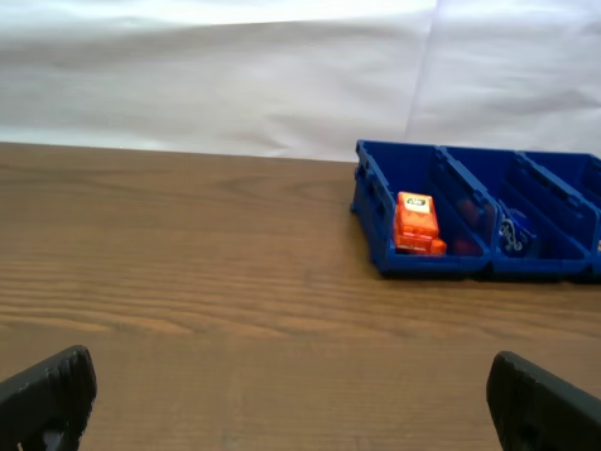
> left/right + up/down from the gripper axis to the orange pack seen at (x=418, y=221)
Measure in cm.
The gripper should go 11.5 cm to the right and 10.5 cm down.
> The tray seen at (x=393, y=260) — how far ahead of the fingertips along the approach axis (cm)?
I'd say 25.1 cm.
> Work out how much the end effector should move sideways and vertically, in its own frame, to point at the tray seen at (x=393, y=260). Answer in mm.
The alignment correction needed for the tray seen at (x=393, y=260) in gripper coordinates is 83 mm to the right and 120 mm down.
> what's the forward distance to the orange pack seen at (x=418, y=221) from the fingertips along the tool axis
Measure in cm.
30.1 cm more.
